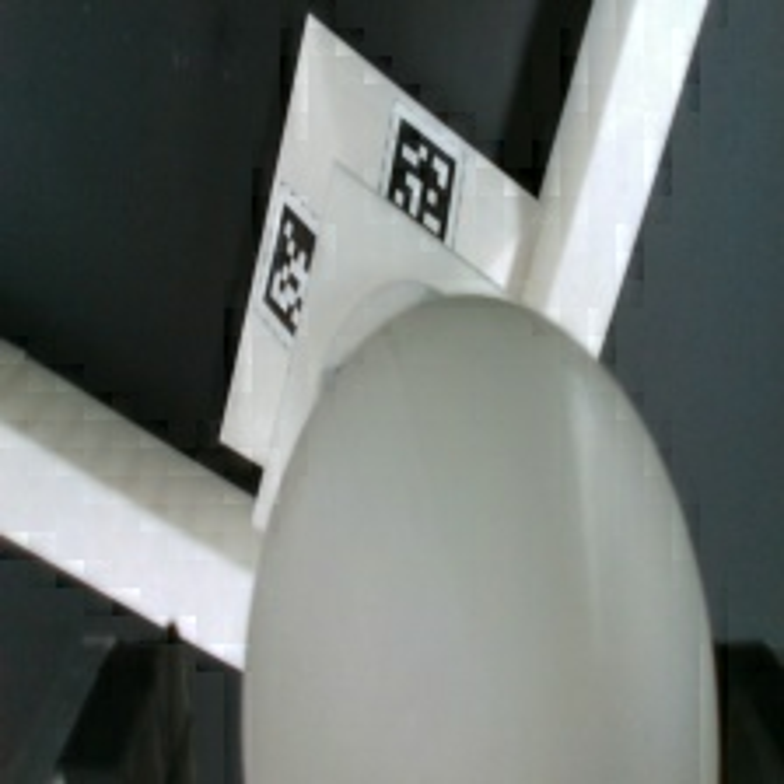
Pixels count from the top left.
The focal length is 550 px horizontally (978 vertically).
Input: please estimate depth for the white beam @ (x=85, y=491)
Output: 16.6 cm
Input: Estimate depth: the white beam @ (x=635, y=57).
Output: 16.1 cm
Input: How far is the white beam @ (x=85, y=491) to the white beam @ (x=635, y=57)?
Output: 17.7 cm
